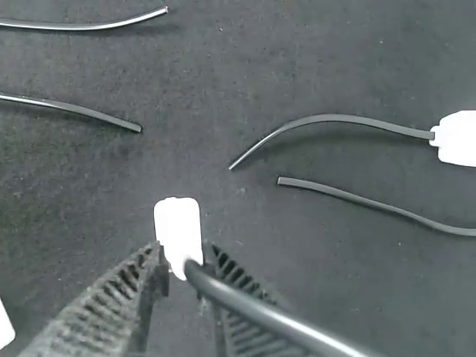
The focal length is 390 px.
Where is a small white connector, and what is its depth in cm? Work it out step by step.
Location: (459, 132)
Endpoints: (456, 113), (456, 163)
Span in the image = 163 − 113 = 50 px
True span ≈ 3.0 cm
Distance from the camera = focal length × true span ÷ span in the image = 390 × 3.0 ÷ 50 = 23.4 cm
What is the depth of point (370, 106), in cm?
23.6
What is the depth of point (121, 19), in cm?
23.1
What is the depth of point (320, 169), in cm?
23.3
